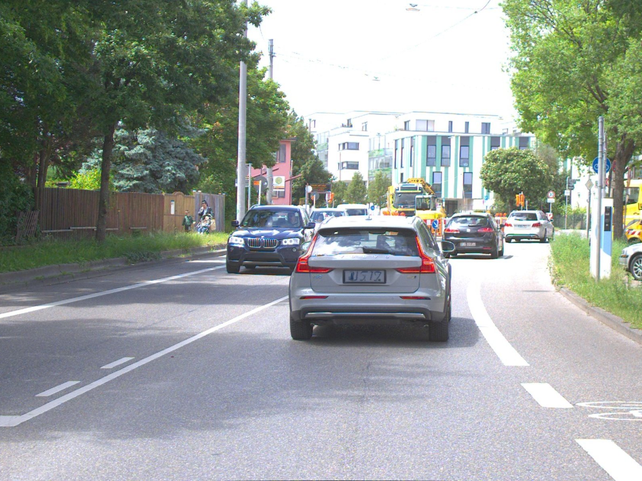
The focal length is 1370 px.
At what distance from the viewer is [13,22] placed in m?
27.8

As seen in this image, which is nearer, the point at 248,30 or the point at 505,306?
the point at 505,306

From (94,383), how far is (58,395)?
764 millimetres

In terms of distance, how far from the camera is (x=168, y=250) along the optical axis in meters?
37.7

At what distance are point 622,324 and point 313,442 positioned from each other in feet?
33.3

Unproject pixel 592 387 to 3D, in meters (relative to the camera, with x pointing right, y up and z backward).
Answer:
(2.40, -1.30, -12.16)

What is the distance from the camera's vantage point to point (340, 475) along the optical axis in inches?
316

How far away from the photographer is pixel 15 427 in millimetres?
9689

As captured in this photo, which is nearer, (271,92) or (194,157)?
(194,157)

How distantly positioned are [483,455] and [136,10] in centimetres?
1614

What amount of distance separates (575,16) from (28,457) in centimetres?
3332

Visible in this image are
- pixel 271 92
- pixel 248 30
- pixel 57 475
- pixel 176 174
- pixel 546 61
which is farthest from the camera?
pixel 271 92

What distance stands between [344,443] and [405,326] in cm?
619

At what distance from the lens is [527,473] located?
8.27 meters

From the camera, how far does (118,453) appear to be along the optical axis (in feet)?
28.7

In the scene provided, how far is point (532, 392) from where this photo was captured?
11.9 m

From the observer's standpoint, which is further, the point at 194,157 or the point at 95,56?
the point at 194,157

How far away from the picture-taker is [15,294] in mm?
24317

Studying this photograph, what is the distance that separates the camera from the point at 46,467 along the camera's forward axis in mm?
8222

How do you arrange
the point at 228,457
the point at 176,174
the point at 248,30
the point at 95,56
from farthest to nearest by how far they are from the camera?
the point at 176,174
the point at 95,56
the point at 248,30
the point at 228,457

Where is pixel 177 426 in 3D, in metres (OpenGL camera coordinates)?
(-1.02, -1.32, -9.80)

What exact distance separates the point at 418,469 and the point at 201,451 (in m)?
1.50

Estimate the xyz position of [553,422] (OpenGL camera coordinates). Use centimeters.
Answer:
(170, -132, -1004)
